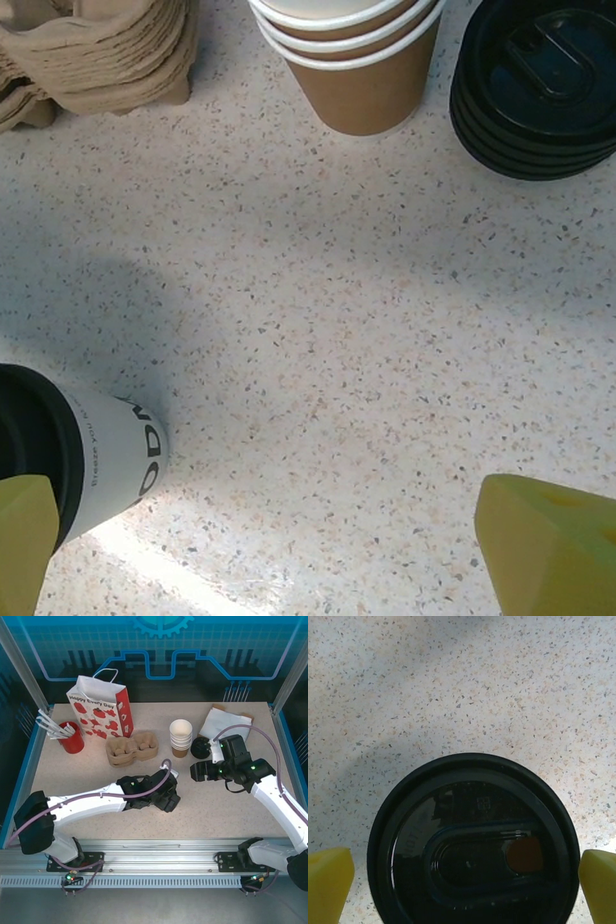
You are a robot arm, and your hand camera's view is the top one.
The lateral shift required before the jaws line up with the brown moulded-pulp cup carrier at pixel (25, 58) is 126mm left.
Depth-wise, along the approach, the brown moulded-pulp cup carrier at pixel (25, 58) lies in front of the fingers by 229mm.
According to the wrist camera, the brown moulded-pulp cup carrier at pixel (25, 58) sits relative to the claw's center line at 77mm up.
